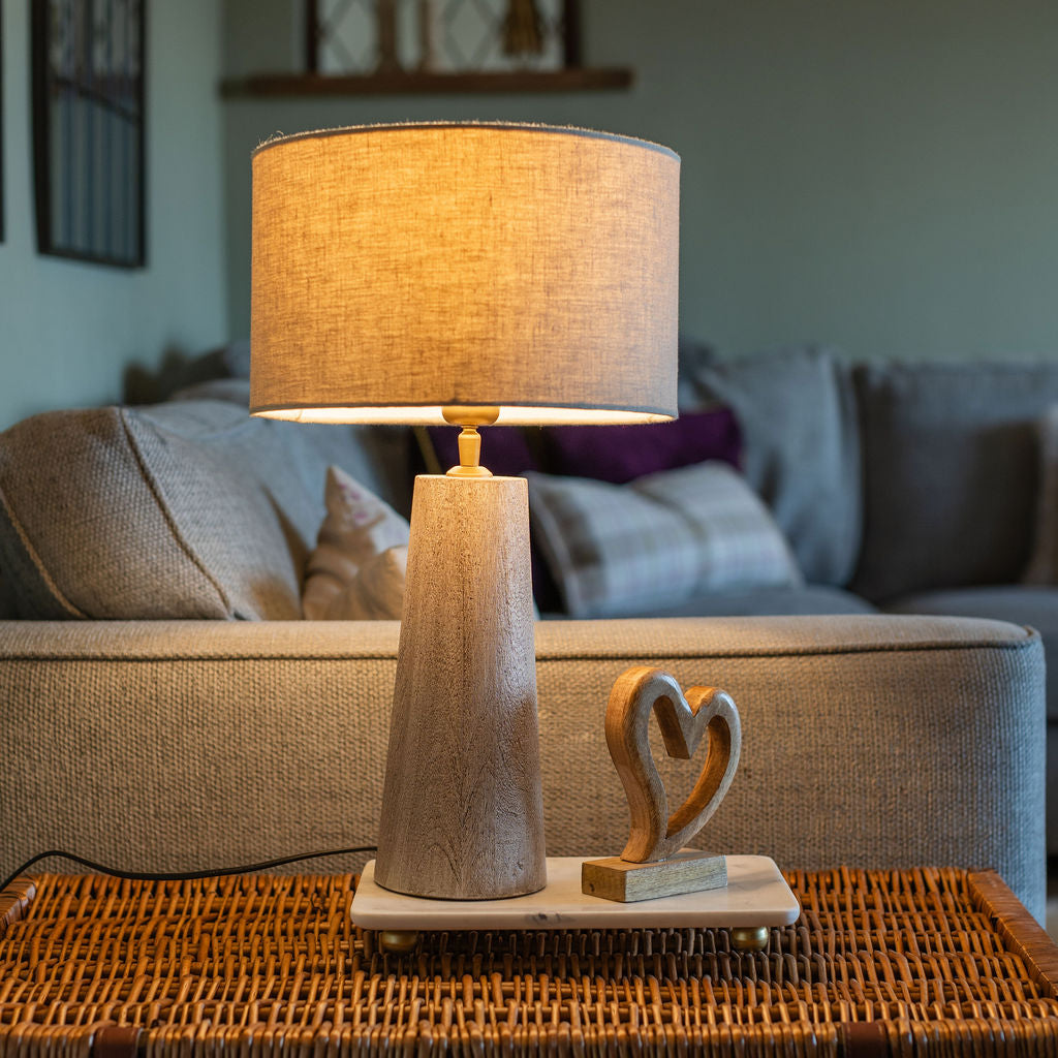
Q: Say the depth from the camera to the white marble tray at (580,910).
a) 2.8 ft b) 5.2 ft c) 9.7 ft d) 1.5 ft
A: b) 5.2 ft
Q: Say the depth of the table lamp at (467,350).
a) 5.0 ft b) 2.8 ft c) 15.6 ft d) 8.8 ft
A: a) 5.0 ft
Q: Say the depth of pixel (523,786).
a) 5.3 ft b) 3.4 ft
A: a) 5.3 ft
